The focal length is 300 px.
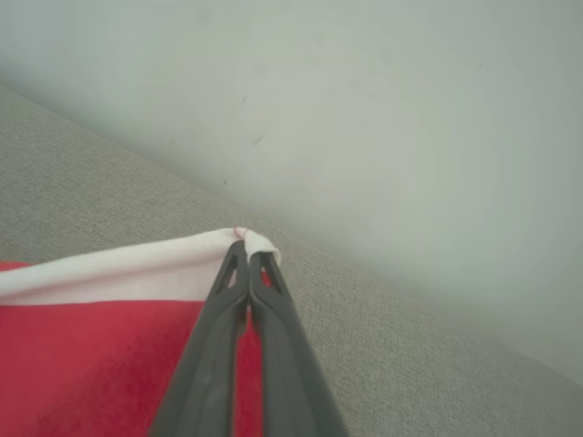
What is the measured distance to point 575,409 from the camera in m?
0.249

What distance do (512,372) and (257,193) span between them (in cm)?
32.6

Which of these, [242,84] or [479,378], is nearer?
[479,378]

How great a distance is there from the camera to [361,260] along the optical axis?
425 millimetres

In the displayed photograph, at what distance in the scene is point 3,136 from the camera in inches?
9.03

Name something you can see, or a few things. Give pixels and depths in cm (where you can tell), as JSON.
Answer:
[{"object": "pale wall", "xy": [416, 121], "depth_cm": 30.6}, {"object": "red cloth", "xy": [22, 365]}]

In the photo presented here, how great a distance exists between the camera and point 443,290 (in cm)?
41.3

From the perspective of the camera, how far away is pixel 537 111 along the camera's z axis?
0.899 feet

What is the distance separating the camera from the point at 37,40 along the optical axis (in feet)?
1.225

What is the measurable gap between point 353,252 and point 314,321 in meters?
0.224

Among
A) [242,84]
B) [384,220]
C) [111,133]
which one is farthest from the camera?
[111,133]

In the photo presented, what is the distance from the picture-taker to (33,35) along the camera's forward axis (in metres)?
0.371

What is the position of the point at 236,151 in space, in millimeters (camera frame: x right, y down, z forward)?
(-71, -86, 385)

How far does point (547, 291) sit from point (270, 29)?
42.5 cm

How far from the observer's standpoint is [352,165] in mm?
351

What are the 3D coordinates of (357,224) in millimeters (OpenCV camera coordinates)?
(85, 9, 394)

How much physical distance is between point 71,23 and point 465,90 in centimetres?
44.5

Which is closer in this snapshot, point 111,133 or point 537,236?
point 537,236
